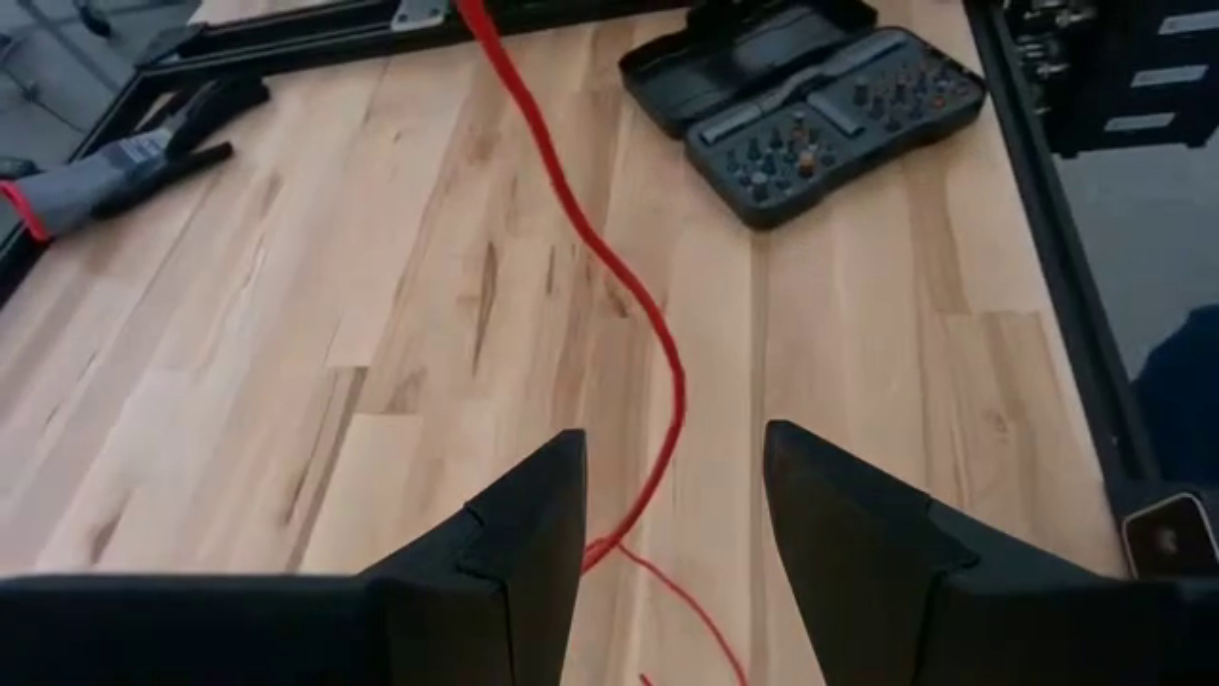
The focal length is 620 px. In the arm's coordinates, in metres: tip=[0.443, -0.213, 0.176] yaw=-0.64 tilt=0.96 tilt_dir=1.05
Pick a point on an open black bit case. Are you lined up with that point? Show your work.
Open black bit case: pixel (800, 96)
Where the gripper would land if lowered vertically: (715, 637)
Offset right in the picture ≈ 0.082 m
Offset up in the picture ≈ 0.293 m
Picture right, in the arm's axes = (cos(yaw), sin(yaw)) = (cos(-0.64), sin(-0.64)) = (0.802, -0.597)
Picture up, in the arm's axes = (-sin(yaw), cos(yaw)) = (0.597, 0.802)
Move = offset right × picture right + offset up × picture up = 0.082 × (0.802, -0.597) + 0.293 × (0.597, 0.802) = (0.241, 0.186) m
Target = tip + move = (0.443, -0.213) + (0.241, 0.186) = (0.684, -0.027) m
Length of the move = √(0.241² + 0.186²) = 0.304 m
Lined up (within 0.02 m)? 0.304 ≥ 0.02, so no
